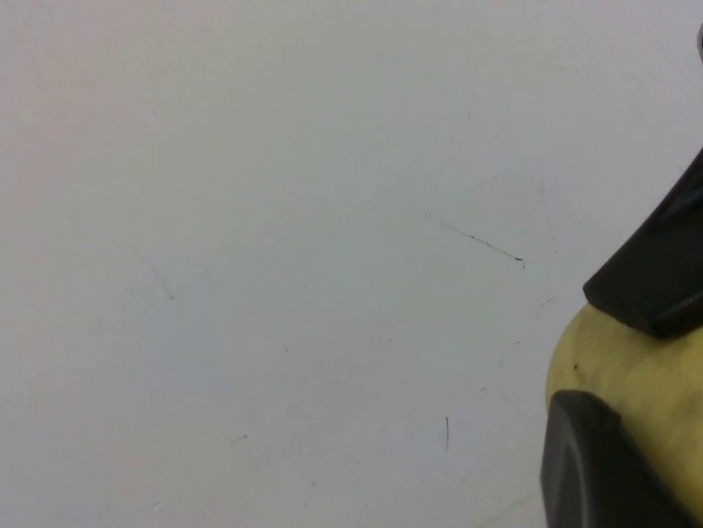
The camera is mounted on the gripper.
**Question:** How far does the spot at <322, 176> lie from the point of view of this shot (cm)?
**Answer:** 50.1 cm.

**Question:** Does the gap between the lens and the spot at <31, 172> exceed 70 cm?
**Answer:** No.

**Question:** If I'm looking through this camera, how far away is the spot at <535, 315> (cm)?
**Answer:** 57.0 cm.

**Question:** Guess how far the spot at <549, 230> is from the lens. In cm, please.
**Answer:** 56.8 cm.

